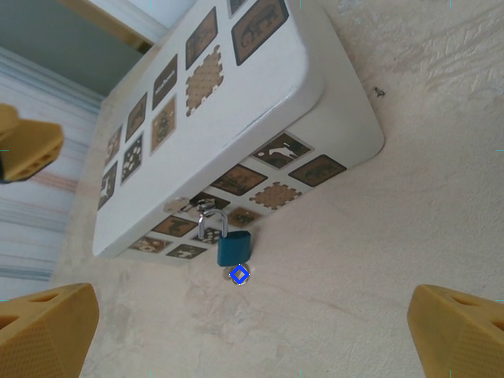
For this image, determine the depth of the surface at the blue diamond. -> Looks like 249 mm.
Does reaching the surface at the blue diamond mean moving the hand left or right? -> Should be left.
